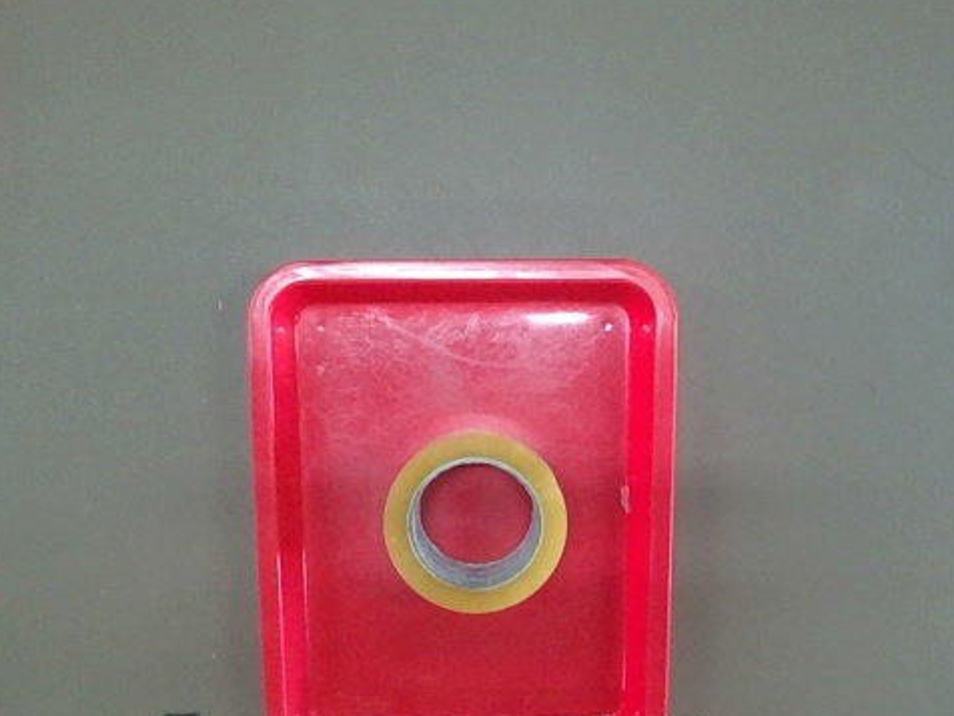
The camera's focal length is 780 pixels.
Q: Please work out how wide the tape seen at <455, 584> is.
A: About 0.110 meters.
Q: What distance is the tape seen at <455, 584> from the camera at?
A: Close to 0.482 meters.
